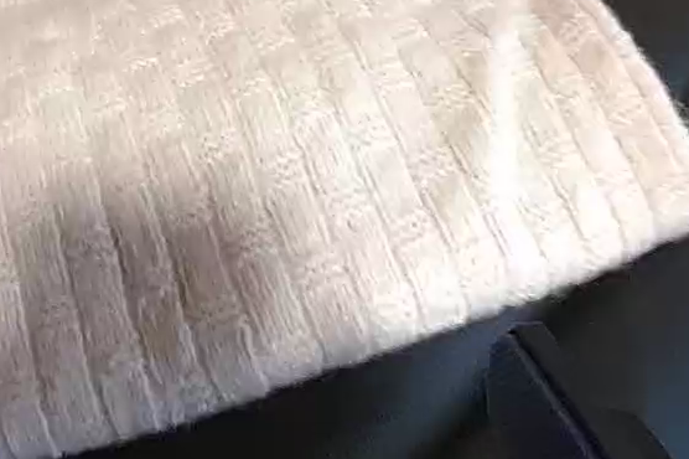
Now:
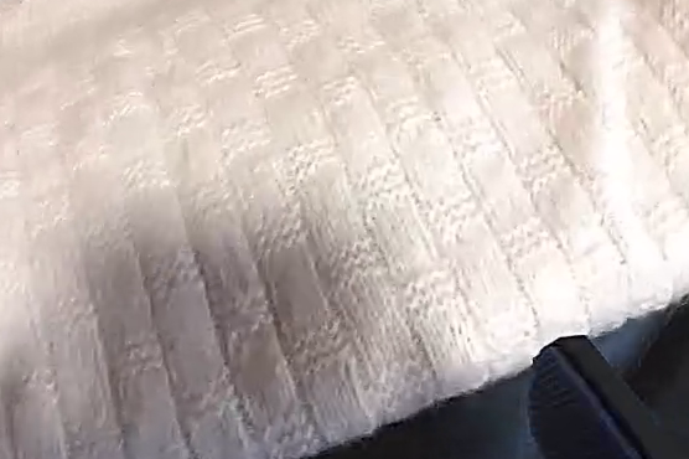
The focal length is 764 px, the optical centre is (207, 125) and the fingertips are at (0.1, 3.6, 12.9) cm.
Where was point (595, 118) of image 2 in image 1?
[485, 122]
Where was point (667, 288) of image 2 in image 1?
[543, 281]
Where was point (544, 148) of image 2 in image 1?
[435, 146]
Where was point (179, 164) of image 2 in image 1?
[99, 143]
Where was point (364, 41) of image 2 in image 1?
[276, 37]
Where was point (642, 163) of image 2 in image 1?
[527, 165]
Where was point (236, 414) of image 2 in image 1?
[142, 374]
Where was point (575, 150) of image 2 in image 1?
[464, 150]
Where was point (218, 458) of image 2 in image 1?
[126, 413]
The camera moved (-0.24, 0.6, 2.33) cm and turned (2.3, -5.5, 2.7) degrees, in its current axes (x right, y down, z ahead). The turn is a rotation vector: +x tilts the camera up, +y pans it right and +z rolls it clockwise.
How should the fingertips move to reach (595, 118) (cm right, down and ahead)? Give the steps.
Same point in image 1: (485, 122)
Lens distortion: too large to triangulate
Estimated depth ≈ 22.4 cm
Right of the camera ≈ 12.5 cm
Down from the camera ≈ -0.2 cm
From the fingertips = (right, down, depth) - fingertips = (12.5, -0.2, 22.4) - (0.1, 3.6, 12.9) = (12.4, -3.8, 9.5) cm
Would closing now pinch that exact spot? no
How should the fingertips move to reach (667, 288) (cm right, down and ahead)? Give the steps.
Same point in image 1: (543, 281)
Lens distortion: too large to triangulate
Estimated depth ≈ 19.7 cm
Right of the camera ≈ 13.9 cm
Down from the camera ≈ 4.9 cm
From the fingertips = (right, down, depth) - fingertips = (13.9, 4.9, 19.7) - (0.1, 3.6, 12.9) = (13.8, 1.3, 6.8) cm
Would closing now pinch that exact spot? no
